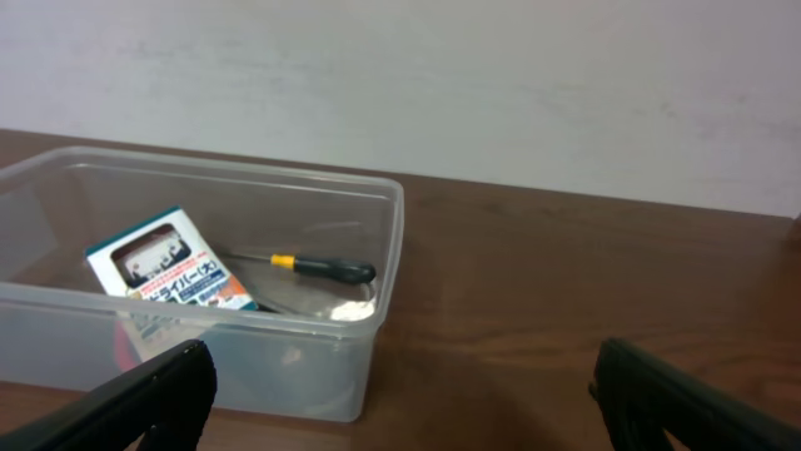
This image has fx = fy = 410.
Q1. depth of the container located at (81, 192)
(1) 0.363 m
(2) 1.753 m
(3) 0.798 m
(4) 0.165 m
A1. 1

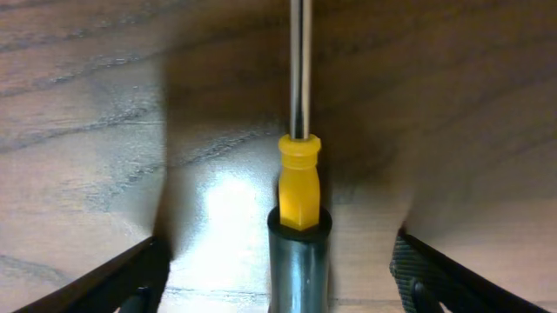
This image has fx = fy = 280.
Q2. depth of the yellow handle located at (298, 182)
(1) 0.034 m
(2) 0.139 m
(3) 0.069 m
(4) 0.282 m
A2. 3

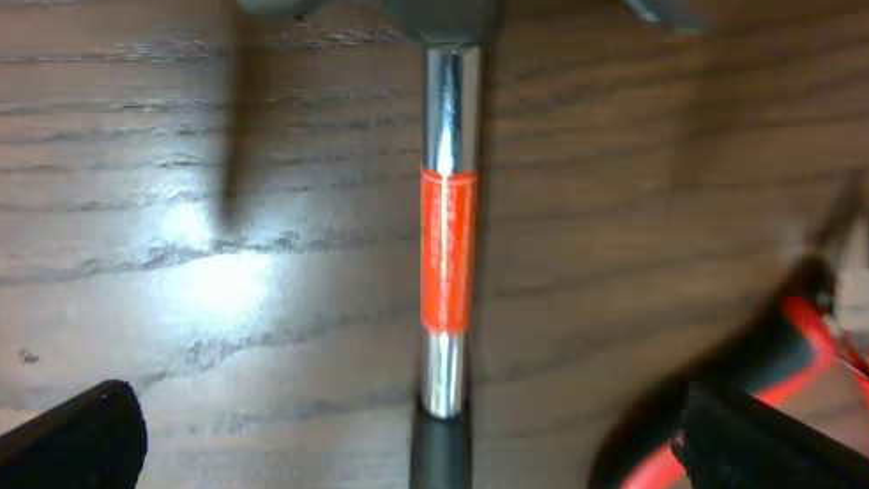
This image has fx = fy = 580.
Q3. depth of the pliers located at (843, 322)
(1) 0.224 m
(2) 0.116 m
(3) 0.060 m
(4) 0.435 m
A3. 2

